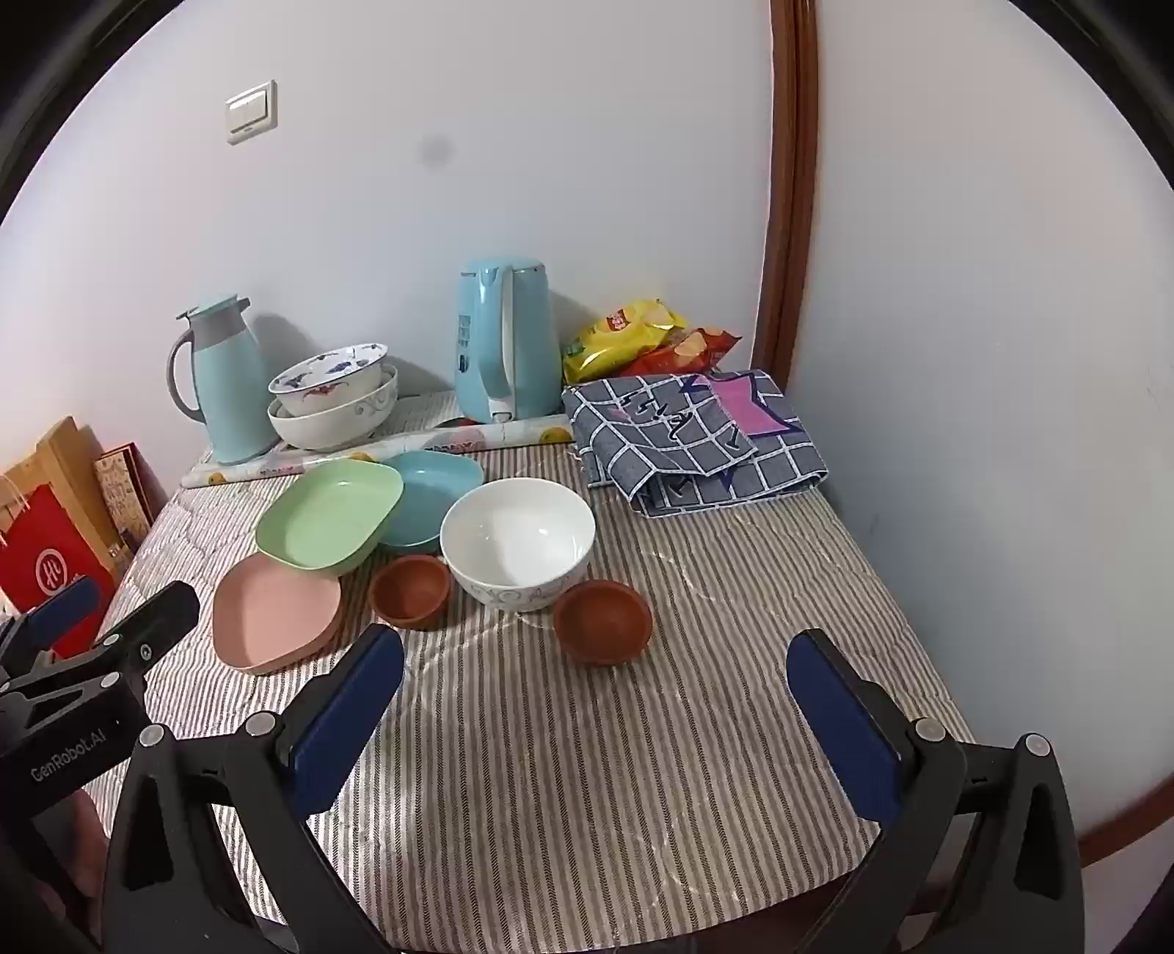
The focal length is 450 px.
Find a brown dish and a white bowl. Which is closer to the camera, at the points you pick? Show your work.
Brown dish: pixel (601, 617), depth ≈ 33.5 cm
White bowl: pixel (515, 541), depth ≈ 39.0 cm
Comparison: 33.5 < 39.0
Answer: brown dish
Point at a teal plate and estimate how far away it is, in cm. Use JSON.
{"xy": [438, 478], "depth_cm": 47.7}
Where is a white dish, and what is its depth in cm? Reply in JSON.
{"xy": [328, 392], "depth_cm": 46.7}
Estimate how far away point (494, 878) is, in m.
0.196
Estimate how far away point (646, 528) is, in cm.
43.5
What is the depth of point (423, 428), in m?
0.578
